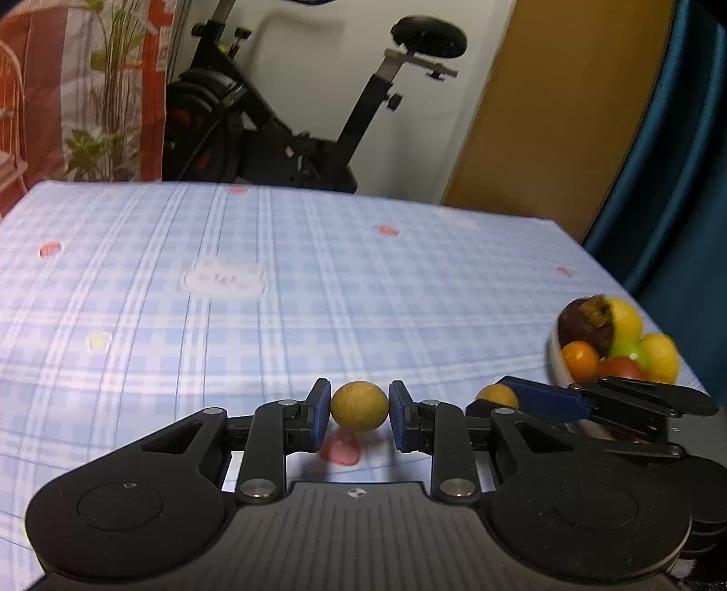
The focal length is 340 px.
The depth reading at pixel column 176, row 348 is eighteen centimetres.
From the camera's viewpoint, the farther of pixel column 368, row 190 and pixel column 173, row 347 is pixel column 368, row 190.
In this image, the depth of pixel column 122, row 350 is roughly seventeen centimetres.
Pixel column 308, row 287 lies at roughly twenty-five centimetres from the camera.
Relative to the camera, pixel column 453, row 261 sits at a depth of thirty-three centimetres.
